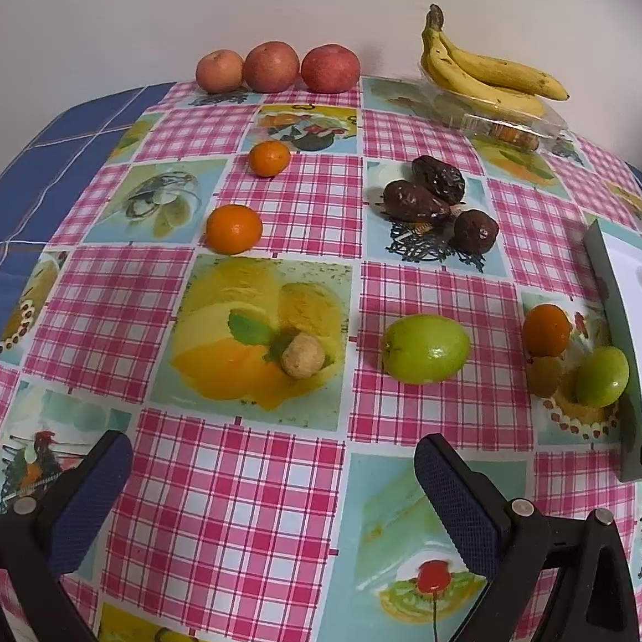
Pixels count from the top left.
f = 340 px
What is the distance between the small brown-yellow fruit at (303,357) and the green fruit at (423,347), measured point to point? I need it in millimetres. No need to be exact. 65 millimetres.
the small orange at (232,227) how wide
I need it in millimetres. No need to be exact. 39 millimetres.
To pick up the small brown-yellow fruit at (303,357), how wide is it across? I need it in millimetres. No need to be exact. 22 millimetres.
